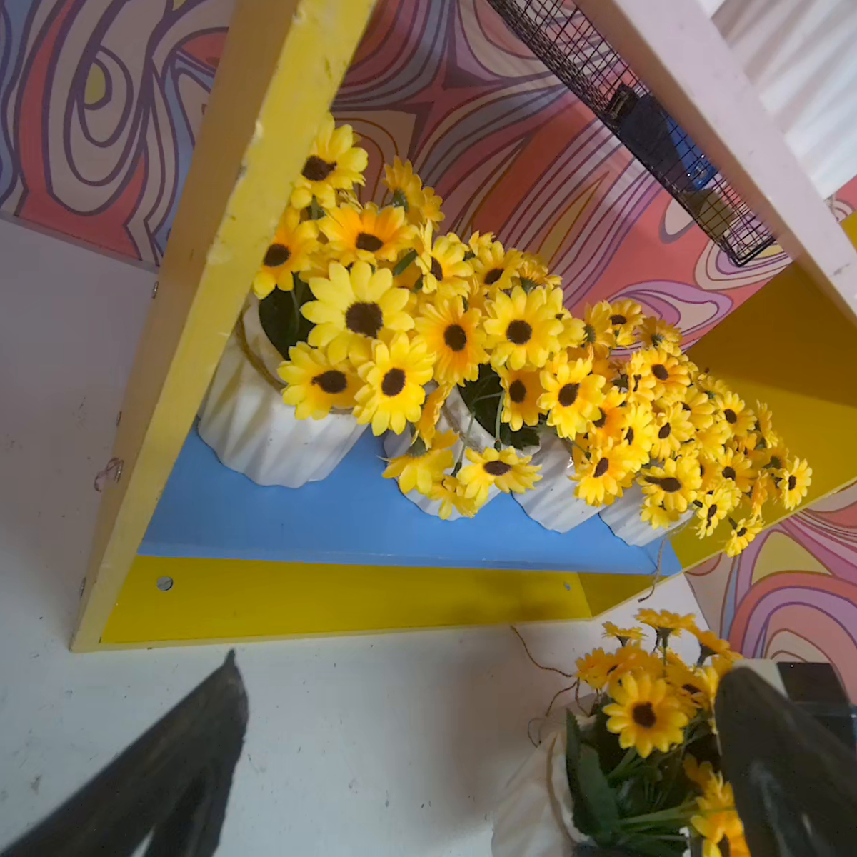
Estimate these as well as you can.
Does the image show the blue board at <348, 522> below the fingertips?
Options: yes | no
no
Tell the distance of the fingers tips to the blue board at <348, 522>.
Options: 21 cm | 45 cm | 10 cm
21 cm
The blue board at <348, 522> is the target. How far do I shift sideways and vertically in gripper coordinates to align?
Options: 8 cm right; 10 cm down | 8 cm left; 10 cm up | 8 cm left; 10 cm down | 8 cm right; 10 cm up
8 cm left; 10 cm down
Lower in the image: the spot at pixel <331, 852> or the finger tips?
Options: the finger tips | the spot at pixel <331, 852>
the spot at pixel <331, 852>
